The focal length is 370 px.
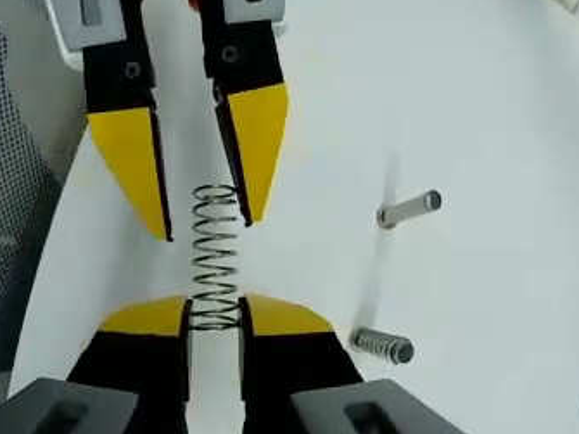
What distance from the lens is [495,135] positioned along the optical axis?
0.987 ft

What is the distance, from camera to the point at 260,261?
0.750 ft

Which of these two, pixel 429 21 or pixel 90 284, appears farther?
pixel 429 21

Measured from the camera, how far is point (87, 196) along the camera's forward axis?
209mm

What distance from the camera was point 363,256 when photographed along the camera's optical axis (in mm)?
247

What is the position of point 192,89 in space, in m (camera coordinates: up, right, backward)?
(0.089, -0.067, -0.239)

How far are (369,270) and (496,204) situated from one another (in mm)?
140

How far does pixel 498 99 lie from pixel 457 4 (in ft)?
0.385

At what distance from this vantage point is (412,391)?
0.239 m

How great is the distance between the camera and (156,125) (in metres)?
0.110

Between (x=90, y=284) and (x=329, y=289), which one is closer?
(x=90, y=284)

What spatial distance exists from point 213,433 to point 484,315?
21.7 centimetres

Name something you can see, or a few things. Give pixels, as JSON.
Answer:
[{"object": "spring", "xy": [215, 242]}]

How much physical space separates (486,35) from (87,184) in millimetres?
414

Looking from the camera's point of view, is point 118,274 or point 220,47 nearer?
point 220,47

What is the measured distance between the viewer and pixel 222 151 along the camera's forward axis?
236 millimetres

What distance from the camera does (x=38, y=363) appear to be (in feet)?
0.597

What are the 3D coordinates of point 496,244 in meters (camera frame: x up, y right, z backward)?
(-0.032, 0.179, -0.279)
